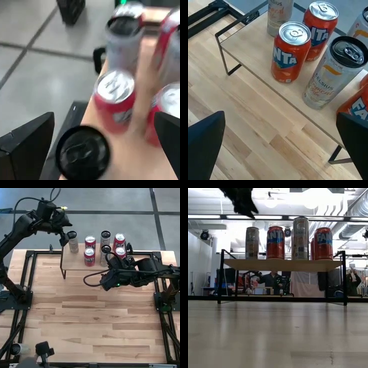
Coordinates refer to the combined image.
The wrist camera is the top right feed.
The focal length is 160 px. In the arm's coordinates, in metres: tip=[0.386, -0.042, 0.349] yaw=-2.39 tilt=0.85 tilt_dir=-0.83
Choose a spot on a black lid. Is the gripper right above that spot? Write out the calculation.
Black lid: pixel (348, 53)
Going straight down, the gripper lands at: (272, 160)
Error right in the picture ≈ 0.097 m
Error up in the picture ≈ 0.112 m
Picture right, in the arm's axes = (cos(yaw), sin(yaw)) = (cos(-2.39), sin(-2.39)) = (-0.731, -0.683)
Picture up, in the arm's axes = (-sin(yaw), cos(yaw)) = (0.683, -0.731)
Move = error right × picture right + error up × picture up = 0.097 × (-0.731, -0.683) + 0.112 × (0.683, -0.731) = (0.006, -0.148) m
New position = tip + move = (0.386, -0.042) + (0.006, -0.148) = (0.392, -0.190) m
Distance to move = √(0.006² + (-0.148)²) = 0.148 m
Lined up (within 0.02 m)? 0.148 ≥ 0.02, so no
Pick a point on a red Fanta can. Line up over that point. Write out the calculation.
Red Fanta can: pixel (290, 52)
Going straight down, the gripper lands at: (272, 160)
Error right in the picture ≈ 0.025 m
Error up in the picture ≈ 0.149 m
Picture right, in the arm's axes = (cos(yaw), sin(yaw)) = (cos(-2.39), sin(-2.39)) = (-0.731, -0.683)
Picture up, in the arm's axes = (-sin(yaw), cos(yaw)) = (0.683, -0.731)
Move = error right × picture right + error up × picture up = 0.025 × (-0.731, -0.683) + 0.149 × (0.683, -0.731) = (0.083, -0.126) m
New position = tip + move = (0.386, -0.042) + (0.083, -0.126) = (0.469, -0.168) m
Distance to move = √(0.083² + (-0.126)²) = 0.151 m
Lined up before the move (within 0.02 m)? 0.151 ≥ 0.02, so no
